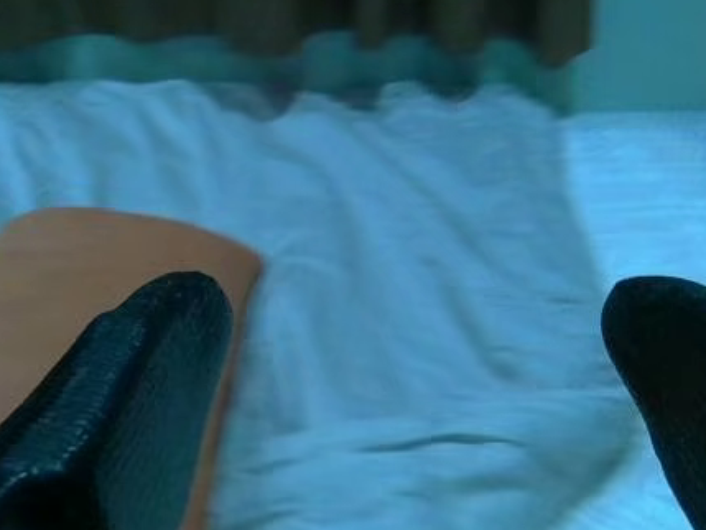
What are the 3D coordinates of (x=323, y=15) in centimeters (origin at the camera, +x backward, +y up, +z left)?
(-95.5, 35.8, 4.2)

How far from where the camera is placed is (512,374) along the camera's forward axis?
19.01 inches

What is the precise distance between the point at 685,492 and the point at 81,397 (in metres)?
0.07

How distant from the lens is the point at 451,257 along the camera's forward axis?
0.62 metres

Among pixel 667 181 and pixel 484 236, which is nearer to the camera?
pixel 484 236

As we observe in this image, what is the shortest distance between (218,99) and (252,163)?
0.690 feet

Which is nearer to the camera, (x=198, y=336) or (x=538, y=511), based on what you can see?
(x=198, y=336)

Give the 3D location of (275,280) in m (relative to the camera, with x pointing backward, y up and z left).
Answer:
(-0.602, -0.014, 0.068)

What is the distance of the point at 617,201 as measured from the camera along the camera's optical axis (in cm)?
79.1

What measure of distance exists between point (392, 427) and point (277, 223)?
341 millimetres

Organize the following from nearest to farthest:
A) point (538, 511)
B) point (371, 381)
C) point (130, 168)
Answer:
point (538, 511), point (371, 381), point (130, 168)

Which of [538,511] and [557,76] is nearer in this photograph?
[538,511]

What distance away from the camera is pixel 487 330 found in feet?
1.74

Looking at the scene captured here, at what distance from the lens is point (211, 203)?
29.69 inches

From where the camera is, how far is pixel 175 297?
0.295 ft

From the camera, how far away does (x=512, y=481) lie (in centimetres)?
37.6

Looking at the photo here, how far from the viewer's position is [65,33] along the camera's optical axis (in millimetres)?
1023

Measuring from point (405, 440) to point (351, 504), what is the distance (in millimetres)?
58

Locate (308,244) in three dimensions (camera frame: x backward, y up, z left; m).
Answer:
(-0.668, 0.020, 0.043)

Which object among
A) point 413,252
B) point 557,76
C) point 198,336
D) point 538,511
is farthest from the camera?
point 557,76

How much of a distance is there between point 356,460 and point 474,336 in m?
0.17

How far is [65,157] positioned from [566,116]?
72.1 cm

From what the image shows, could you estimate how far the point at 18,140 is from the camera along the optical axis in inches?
33.81
